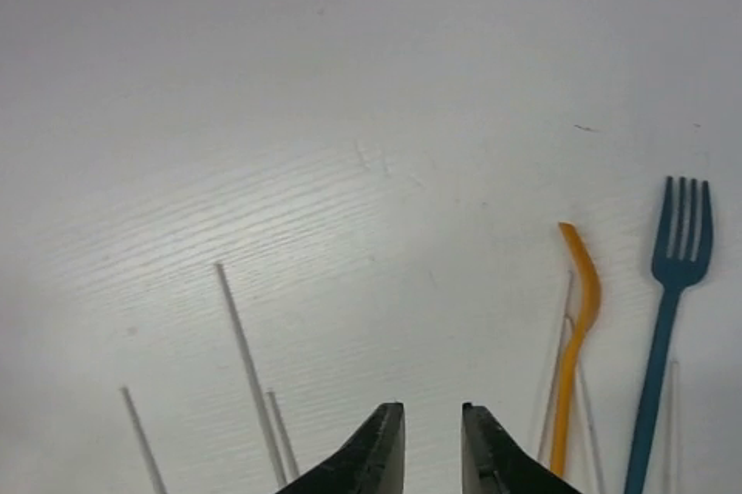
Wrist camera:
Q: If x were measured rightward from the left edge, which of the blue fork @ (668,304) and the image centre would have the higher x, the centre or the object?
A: The object
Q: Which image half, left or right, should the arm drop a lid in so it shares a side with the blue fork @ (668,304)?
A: Right
